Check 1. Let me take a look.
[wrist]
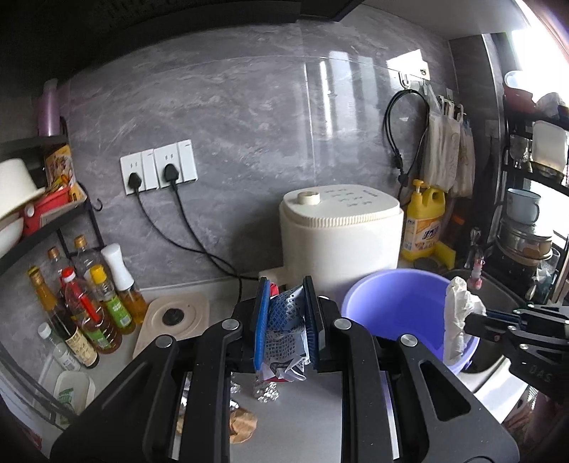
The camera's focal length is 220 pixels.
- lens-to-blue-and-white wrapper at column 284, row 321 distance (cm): 10.3
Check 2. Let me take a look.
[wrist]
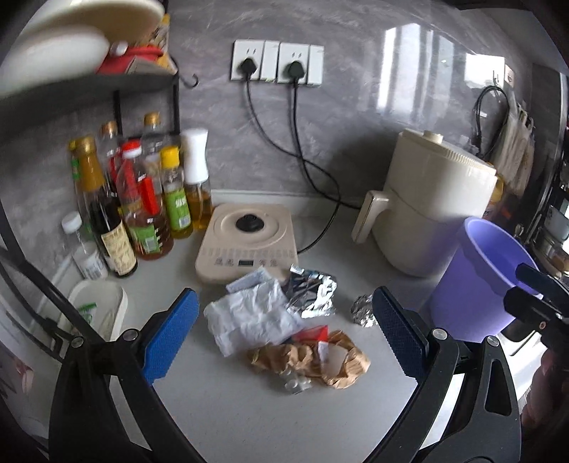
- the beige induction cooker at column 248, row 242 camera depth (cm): 39.2
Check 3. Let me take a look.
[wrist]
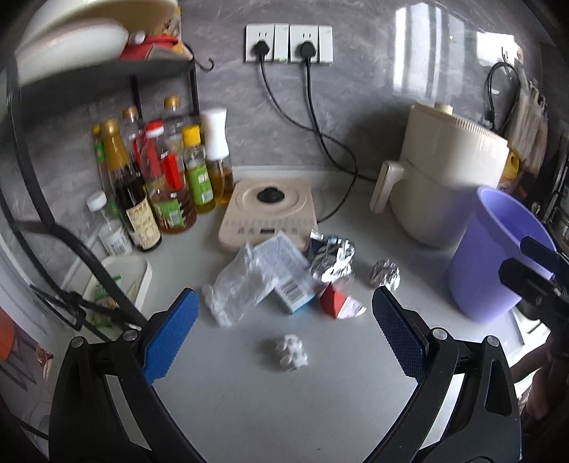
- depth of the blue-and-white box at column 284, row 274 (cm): 28.8
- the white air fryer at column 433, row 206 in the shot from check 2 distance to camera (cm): 29.4
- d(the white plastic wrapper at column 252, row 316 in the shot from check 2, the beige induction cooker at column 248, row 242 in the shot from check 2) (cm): 16.2
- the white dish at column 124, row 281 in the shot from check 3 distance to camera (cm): 28.2
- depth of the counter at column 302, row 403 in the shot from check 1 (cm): 26.6
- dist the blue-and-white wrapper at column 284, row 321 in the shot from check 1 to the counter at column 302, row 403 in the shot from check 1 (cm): 28.5
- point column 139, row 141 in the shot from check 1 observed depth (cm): 36.7
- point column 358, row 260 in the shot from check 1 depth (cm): 30.4
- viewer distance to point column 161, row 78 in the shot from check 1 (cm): 32.6
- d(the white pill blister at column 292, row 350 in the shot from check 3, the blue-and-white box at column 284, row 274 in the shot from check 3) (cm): 10.2
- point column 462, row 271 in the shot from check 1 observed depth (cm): 48.9
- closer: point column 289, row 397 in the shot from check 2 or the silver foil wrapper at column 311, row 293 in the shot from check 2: point column 289, row 397 in the shot from check 2
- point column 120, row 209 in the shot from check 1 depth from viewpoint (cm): 40.4
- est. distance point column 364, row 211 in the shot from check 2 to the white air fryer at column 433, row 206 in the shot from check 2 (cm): 13.7
